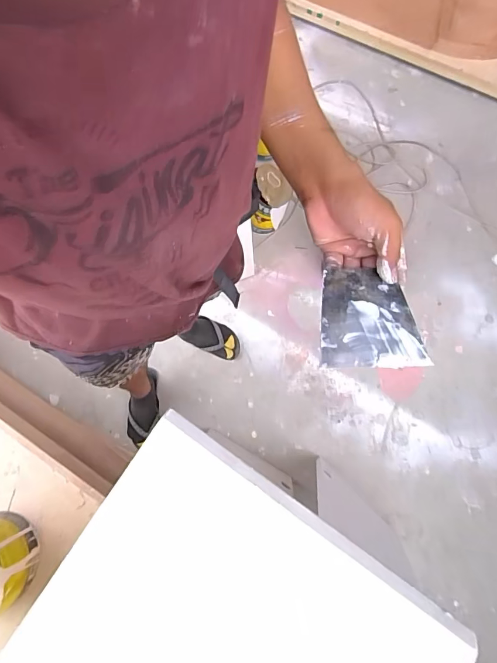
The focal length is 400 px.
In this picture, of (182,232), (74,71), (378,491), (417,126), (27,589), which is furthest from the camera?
(417,126)

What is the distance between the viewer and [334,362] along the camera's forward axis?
388 millimetres

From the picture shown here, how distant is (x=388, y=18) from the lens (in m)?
1.502

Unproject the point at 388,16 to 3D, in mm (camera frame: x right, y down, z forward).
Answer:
(563, -1268, 1498)

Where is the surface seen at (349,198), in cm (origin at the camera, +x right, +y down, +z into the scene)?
(9.3, -12.6, 36.6)

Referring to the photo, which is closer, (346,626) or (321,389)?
(346,626)

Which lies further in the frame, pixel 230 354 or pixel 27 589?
pixel 230 354

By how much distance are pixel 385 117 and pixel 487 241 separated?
626mm

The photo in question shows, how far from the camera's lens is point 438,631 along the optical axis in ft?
1.174

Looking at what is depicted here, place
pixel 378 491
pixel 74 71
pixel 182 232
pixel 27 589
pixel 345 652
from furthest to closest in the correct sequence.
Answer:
1. pixel 378 491
2. pixel 27 589
3. pixel 345 652
4. pixel 182 232
5. pixel 74 71

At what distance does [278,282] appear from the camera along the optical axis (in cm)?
144.6

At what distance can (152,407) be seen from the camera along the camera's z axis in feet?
4.293

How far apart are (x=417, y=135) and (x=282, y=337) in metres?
1.001

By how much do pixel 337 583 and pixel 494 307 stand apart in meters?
1.301

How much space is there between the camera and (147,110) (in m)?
0.213

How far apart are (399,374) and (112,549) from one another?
3.820 ft

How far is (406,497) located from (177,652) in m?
1.079

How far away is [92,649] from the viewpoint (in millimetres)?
355

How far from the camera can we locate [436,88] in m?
1.559

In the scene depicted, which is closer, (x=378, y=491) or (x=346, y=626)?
(x=346, y=626)

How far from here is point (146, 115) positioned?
215mm

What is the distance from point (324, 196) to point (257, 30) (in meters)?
0.177

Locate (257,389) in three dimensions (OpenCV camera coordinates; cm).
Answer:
(2.2, 17.7, 136.2)
